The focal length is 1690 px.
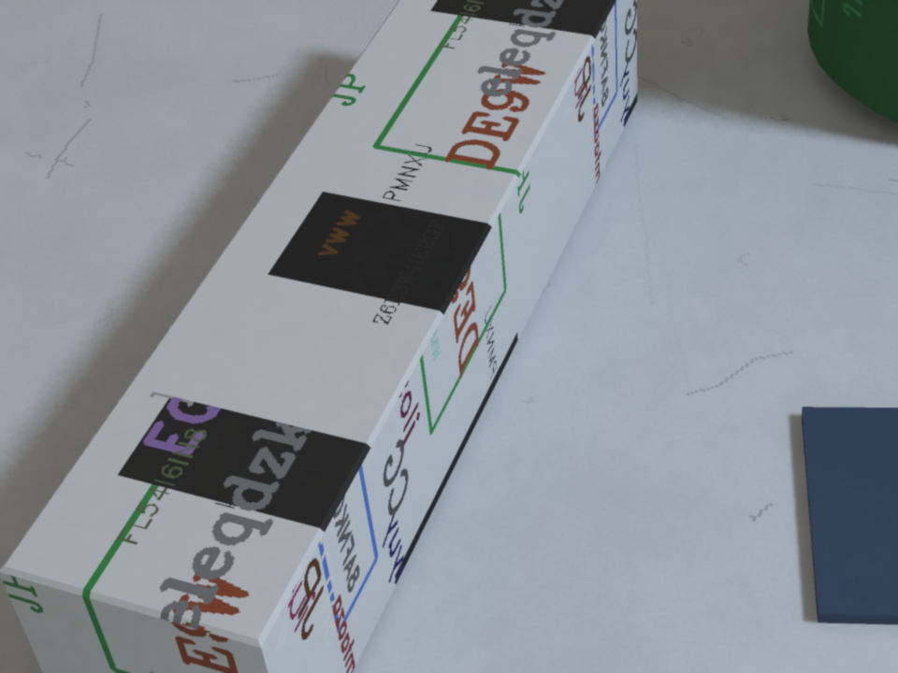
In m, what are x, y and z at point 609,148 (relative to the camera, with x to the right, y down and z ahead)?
(0.037, -0.043, 0.387)

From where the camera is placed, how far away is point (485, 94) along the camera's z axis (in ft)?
1.132

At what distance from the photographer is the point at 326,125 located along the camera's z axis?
1.123 feet

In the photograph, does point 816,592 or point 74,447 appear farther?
point 74,447

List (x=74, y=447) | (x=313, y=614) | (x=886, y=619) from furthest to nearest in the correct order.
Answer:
(x=74, y=447), (x=886, y=619), (x=313, y=614)

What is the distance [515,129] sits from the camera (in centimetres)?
33.6

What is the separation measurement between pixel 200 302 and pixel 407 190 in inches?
1.85

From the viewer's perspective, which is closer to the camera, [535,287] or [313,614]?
[313,614]

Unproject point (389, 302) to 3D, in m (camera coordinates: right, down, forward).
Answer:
(-0.011, -0.006, 0.303)

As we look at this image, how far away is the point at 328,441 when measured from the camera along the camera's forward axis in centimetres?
28.0

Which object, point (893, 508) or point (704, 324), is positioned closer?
point (893, 508)

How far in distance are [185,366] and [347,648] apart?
57 millimetres

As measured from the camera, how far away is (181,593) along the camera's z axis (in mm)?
260

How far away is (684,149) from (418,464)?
0.407 ft

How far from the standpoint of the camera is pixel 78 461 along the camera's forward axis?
28.2 centimetres

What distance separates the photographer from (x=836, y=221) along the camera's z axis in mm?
368

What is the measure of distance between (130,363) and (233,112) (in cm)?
8.7

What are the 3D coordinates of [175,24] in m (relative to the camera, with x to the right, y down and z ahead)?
(-0.072, -0.082, 0.445)

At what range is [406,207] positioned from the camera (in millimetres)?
322

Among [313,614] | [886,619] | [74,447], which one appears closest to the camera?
[313,614]

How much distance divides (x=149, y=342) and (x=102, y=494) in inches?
3.41

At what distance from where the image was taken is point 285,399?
0.288 meters

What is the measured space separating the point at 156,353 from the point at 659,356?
105mm
